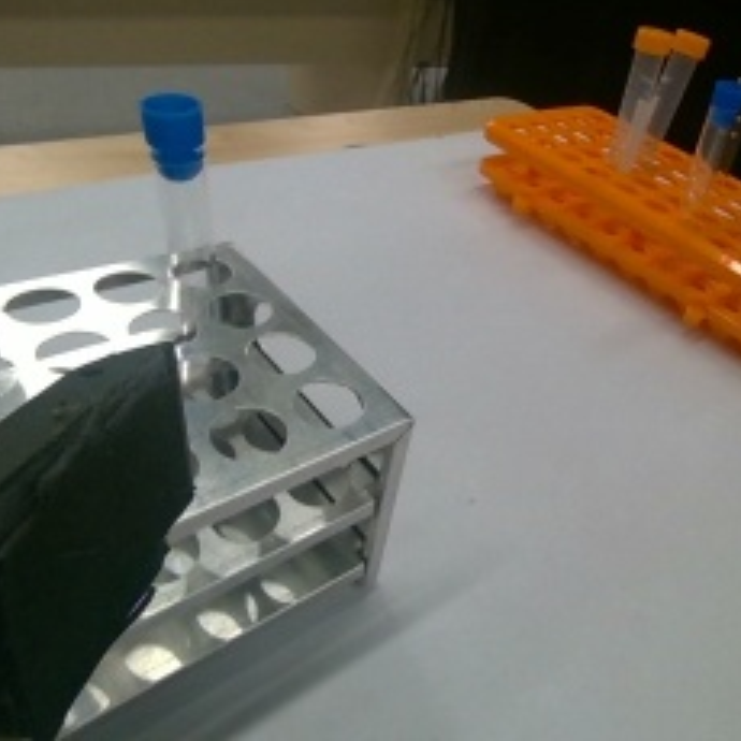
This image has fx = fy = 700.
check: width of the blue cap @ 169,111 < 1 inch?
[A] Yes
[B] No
A
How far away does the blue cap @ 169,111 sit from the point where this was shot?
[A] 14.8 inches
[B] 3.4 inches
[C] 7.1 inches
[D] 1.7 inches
C
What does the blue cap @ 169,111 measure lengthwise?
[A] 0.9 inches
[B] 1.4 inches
A
